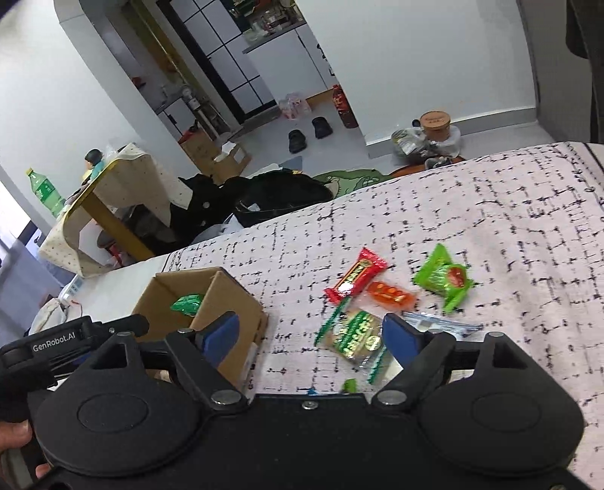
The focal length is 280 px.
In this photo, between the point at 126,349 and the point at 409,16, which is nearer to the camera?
the point at 126,349

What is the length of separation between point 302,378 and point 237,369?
2.71 inches

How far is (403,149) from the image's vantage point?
107.8 cm

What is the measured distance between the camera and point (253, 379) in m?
0.293

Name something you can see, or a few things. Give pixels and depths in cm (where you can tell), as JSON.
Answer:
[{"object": "small green scrap", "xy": [349, 385], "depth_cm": 22.4}, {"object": "small orange packet", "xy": [392, 294], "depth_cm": 25.4}, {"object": "box", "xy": [211, 301], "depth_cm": 26.7}, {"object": "clear blue-tinted wrapper", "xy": [438, 322]}]

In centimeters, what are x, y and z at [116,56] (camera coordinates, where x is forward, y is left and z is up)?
(191.2, 204.3, 204.3)

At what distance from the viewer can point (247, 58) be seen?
8.106 ft

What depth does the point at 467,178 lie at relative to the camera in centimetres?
30.0

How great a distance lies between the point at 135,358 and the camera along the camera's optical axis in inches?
2.72

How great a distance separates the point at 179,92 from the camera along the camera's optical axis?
2.498m

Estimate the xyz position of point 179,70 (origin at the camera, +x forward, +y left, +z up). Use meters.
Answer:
(2.471, 1.473, 2.020)

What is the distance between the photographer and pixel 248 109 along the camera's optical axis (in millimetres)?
2958

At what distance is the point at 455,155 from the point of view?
3.443ft

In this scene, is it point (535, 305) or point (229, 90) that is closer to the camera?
point (535, 305)

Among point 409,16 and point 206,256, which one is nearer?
point 206,256

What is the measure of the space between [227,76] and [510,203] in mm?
3252

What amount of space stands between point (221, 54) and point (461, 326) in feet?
10.864

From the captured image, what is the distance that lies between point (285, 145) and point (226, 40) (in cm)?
167.6
